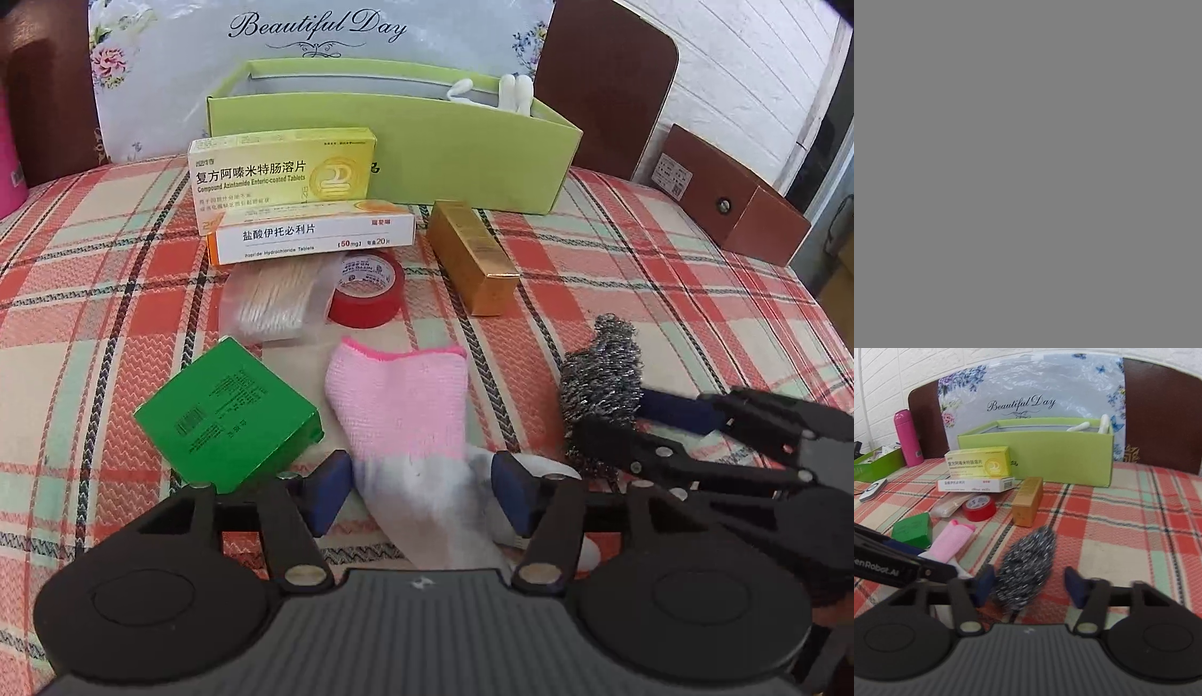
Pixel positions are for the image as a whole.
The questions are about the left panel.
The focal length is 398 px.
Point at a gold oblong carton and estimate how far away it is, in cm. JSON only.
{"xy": [472, 255], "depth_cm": 22.1}
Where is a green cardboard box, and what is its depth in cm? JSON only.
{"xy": [230, 418], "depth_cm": 14.7}
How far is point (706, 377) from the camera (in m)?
0.25
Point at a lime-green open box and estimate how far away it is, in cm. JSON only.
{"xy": [428, 145], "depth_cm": 25.6}
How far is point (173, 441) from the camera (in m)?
0.14
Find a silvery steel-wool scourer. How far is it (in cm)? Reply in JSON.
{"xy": [604, 375], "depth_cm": 18.2}
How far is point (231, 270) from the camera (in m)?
0.22
